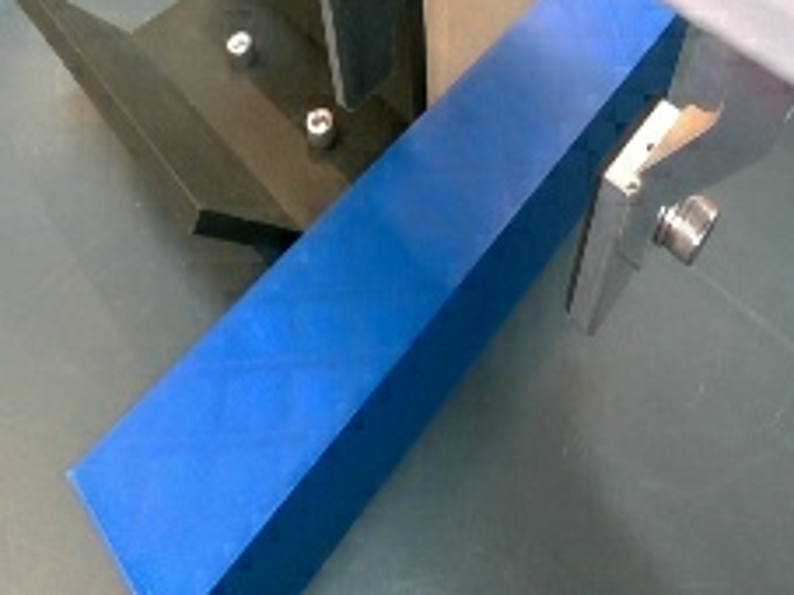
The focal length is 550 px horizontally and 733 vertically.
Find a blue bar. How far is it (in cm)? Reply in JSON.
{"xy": [239, 474], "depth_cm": 11.0}
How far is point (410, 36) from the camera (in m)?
0.17
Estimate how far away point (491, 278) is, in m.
0.14
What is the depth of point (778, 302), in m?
0.17
